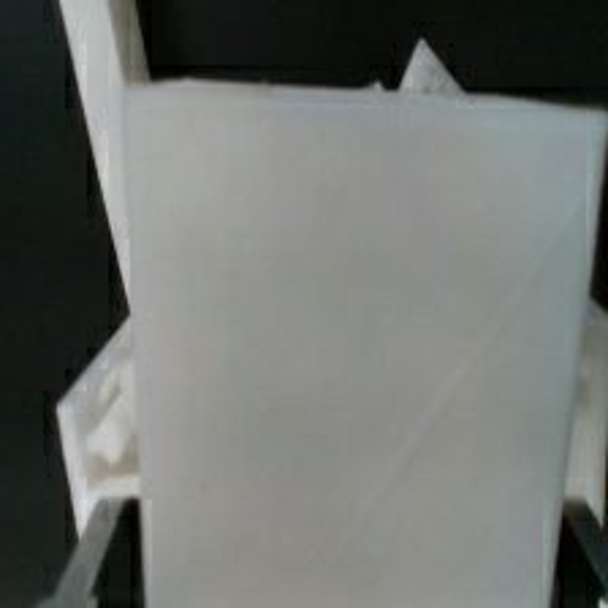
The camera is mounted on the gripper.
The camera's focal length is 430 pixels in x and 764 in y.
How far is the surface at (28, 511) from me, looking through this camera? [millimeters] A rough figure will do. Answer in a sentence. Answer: It's 259 millimetres away.
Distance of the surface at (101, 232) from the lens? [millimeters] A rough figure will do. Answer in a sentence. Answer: That's 226 millimetres.
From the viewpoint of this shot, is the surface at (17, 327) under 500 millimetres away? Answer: yep
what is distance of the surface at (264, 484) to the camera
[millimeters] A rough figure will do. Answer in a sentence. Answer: It's 66 millimetres away.
